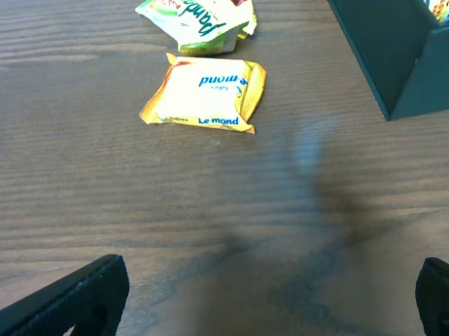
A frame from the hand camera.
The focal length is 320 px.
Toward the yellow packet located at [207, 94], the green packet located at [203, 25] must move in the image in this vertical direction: down.
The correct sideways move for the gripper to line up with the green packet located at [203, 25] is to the left.
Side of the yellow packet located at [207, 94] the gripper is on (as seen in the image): right
